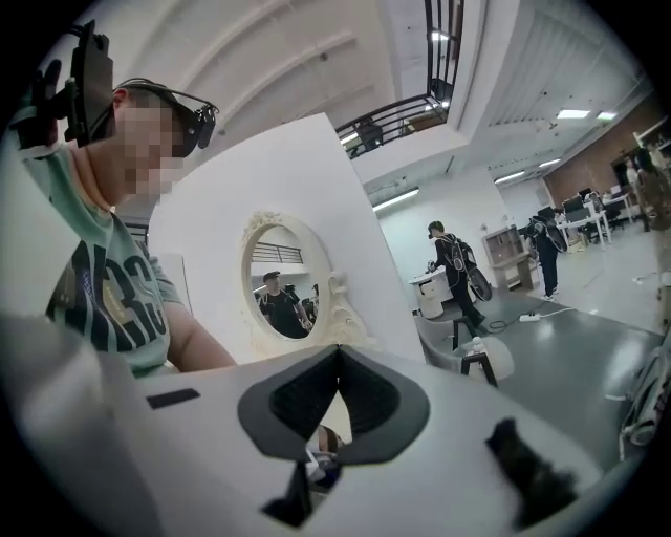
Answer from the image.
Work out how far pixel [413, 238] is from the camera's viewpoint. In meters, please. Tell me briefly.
That's 3.09 m.
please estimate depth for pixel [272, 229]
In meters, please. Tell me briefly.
Approximately 0.76 m.
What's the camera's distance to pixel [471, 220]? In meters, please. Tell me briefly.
I'd estimate 2.65 m.
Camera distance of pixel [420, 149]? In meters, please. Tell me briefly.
I'd say 1.84 m.
